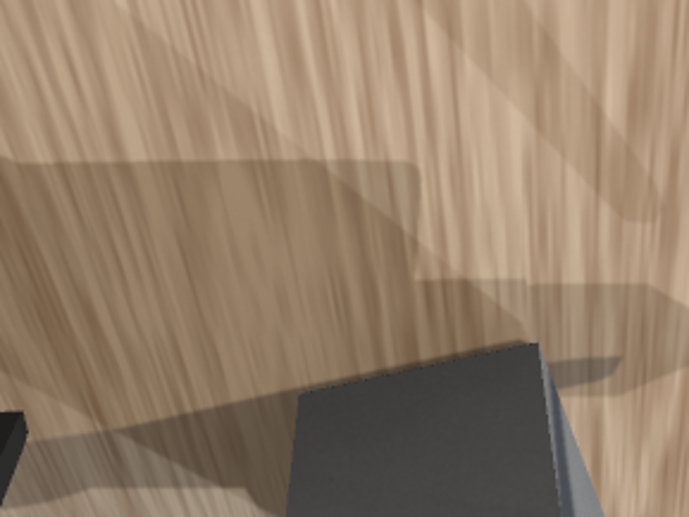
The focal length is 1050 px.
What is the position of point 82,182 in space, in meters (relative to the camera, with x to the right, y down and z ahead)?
(-0.033, -0.010, 0.133)

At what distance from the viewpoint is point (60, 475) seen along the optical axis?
6.90 inches

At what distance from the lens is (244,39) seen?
0.117 m

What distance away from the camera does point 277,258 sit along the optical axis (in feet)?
0.460

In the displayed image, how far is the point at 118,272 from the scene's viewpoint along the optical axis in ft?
0.471

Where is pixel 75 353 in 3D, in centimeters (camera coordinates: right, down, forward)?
(-3.9, 1.3, 15.5)

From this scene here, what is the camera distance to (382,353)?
0.152m

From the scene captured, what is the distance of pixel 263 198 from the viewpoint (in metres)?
0.133

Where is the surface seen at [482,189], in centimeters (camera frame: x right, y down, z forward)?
(1.7, -0.9, 13.0)

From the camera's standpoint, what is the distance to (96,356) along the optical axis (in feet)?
0.509

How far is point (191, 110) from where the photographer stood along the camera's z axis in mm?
124

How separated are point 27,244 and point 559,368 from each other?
0.248 ft

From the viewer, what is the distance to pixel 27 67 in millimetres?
121
